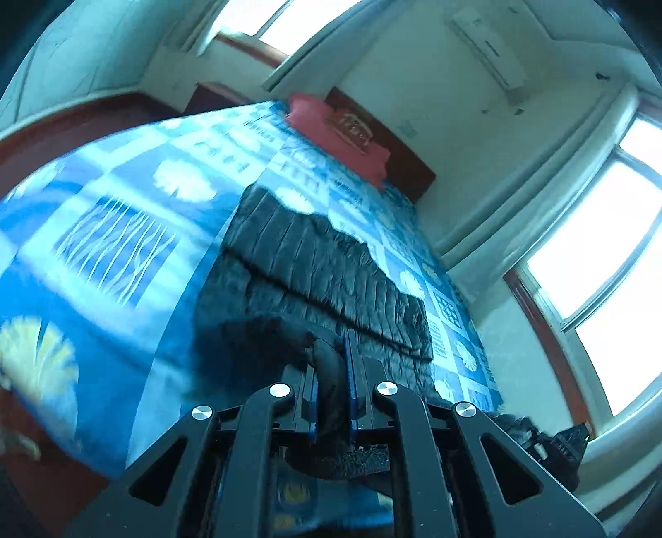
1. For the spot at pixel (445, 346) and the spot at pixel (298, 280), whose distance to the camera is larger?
the spot at pixel (445, 346)
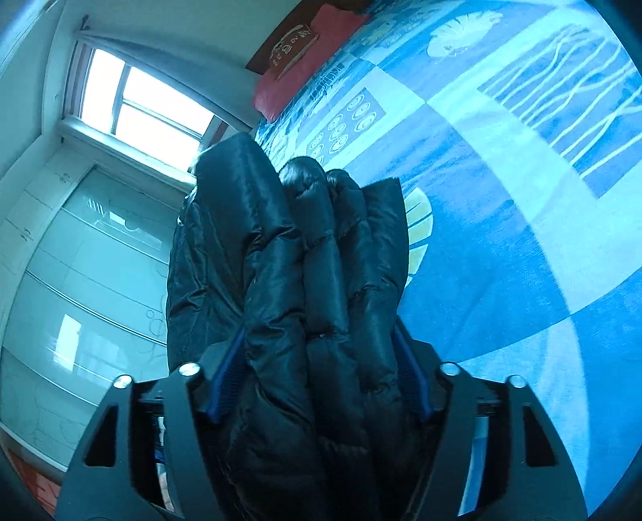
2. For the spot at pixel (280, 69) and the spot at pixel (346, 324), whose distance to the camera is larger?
the spot at pixel (280, 69)
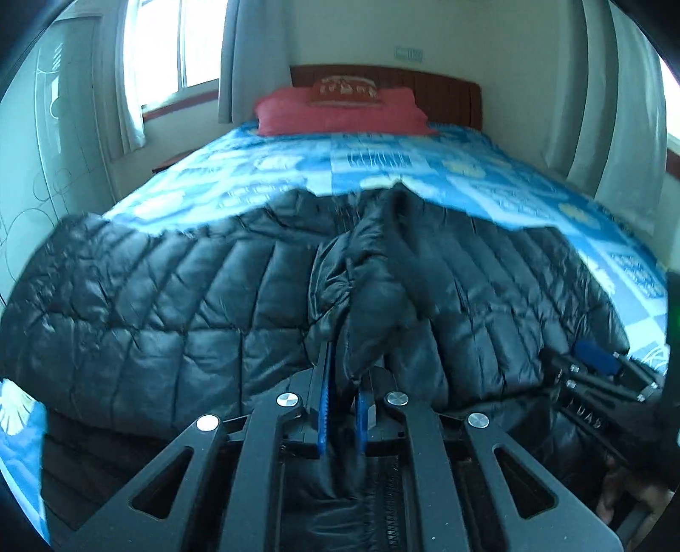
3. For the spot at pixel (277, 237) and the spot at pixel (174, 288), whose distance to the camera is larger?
the spot at pixel (277, 237)
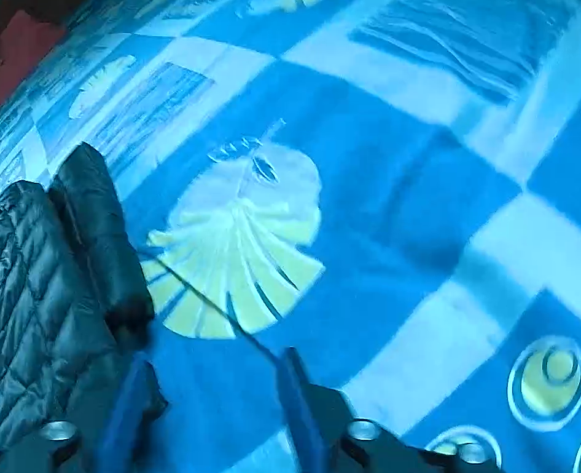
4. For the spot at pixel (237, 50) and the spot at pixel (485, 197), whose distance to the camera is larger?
the spot at pixel (237, 50)
